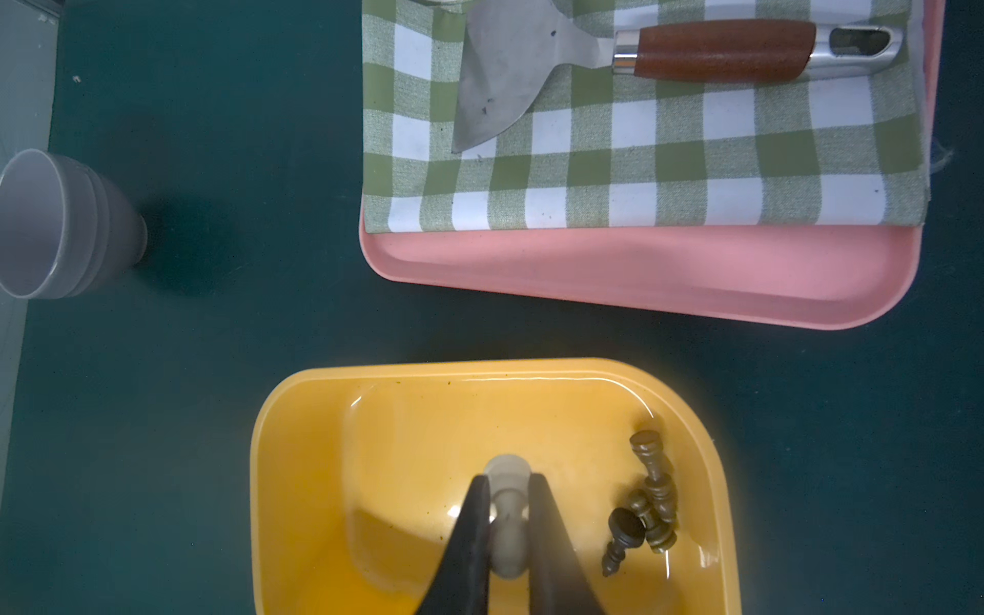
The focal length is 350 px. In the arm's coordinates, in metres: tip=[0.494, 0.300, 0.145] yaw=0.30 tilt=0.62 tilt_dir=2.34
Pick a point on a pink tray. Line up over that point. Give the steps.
Pink tray: at (797, 276)
Spot straight below the gripper: (562, 407)
Gap right in the picture ~ 0.120 m
Gap up in the picture ~ 0.071 m
Picture right, in the arm's axes = (cos(yaw), sin(yaw)) = (cos(0.30), sin(0.30)) = (0.955, 0.296)
Picture up, in the arm's axes = (-sin(yaw), cos(yaw)) = (-0.296, 0.955)
Move = gap right * picture right + gap up * picture up = 0.120 * (0.955, 0.296) + 0.071 * (-0.296, 0.955) = (0.094, 0.103) m
Target = tip + move = (0.494, 0.300) + (0.094, 0.103) = (0.588, 0.403) m
Length of the move = sqrt(0.094**2 + 0.103**2) = 0.139 m
Lined up before moving (within 0.02 m)? 0.139 >= 0.02, so no
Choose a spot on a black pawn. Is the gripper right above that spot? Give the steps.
Black pawn: at (627, 528)
Spot straight below the gripper: (562, 407)
Gap right in the picture ~ 0.037 m
Gap up in the picture ~ -0.056 m
Picture right, in the arm's axes = (cos(yaw), sin(yaw)) = (cos(0.30), sin(0.30)) = (0.955, 0.296)
Picture up, in the arm's axes = (-sin(yaw), cos(yaw)) = (-0.296, 0.955)
Move = gap right * picture right + gap up * picture up = 0.037 * (0.955, 0.296) + (-0.056) * (-0.296, 0.955) = (0.052, -0.043) m
Target = tip + move = (0.494, 0.300) + (0.052, -0.043) = (0.546, 0.257) m
Length of the move = sqrt(0.052**2 + (-0.043)**2) = 0.067 m
Lined up (within 0.02 m)? 0.067 >= 0.02, so no
